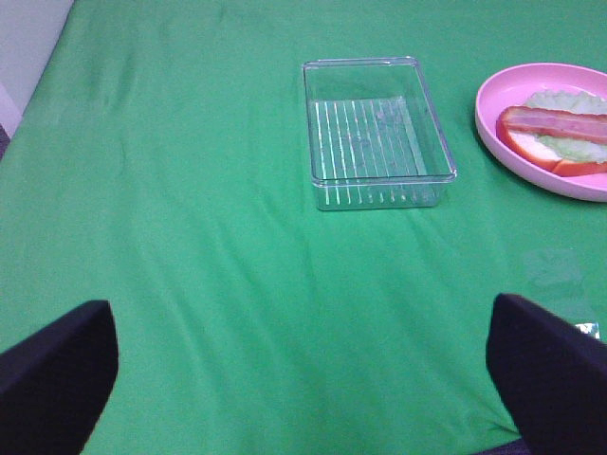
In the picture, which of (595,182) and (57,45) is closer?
(595,182)

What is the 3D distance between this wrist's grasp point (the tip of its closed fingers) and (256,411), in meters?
0.252

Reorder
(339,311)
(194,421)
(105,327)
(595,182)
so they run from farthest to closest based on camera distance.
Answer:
(595,182) → (339,311) → (194,421) → (105,327)

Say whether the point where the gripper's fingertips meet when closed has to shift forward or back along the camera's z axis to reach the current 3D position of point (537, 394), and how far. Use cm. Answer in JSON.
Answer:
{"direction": "back", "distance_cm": 2.0}

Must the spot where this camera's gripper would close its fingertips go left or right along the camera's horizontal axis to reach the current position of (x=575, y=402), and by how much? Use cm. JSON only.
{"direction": "right", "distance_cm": 5.1}

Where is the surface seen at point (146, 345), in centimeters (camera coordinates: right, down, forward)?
(-12.3, 11.0, 37.3)

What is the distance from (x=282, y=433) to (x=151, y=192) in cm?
26.4

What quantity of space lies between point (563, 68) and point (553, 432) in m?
0.578

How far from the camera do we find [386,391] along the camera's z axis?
1.153 feet

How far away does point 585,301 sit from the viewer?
0.400m

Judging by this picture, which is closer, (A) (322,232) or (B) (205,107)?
(A) (322,232)

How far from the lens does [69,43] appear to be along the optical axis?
649mm

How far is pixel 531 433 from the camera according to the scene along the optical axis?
10.3 cm

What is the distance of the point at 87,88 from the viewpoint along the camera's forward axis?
584 mm

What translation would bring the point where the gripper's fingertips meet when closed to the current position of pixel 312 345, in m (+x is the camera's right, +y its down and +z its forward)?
(0.009, 0.079, 0.253)

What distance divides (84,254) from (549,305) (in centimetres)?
40.9

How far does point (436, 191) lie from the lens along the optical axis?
1.495 ft

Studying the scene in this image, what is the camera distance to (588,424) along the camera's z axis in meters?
0.084

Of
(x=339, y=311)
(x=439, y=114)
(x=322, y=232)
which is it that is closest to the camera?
(x=339, y=311)

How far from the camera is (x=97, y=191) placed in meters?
0.477

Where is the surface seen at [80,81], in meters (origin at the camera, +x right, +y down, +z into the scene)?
(-0.279, -0.158, 0.594)

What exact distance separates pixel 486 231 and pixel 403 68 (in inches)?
8.52

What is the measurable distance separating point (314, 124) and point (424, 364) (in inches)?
11.55

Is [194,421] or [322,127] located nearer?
[194,421]

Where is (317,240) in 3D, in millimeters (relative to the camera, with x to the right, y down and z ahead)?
(15, 31, 439)

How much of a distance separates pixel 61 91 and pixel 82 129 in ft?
0.274

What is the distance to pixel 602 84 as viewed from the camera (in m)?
0.554
